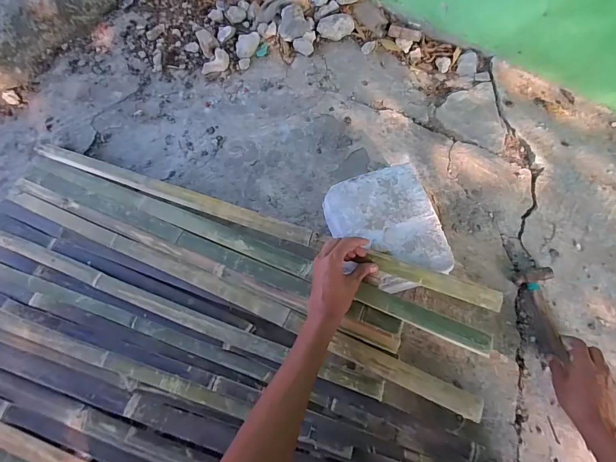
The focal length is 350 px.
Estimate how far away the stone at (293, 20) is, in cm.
98.2
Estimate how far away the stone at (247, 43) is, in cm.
96.9
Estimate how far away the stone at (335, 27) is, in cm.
98.9
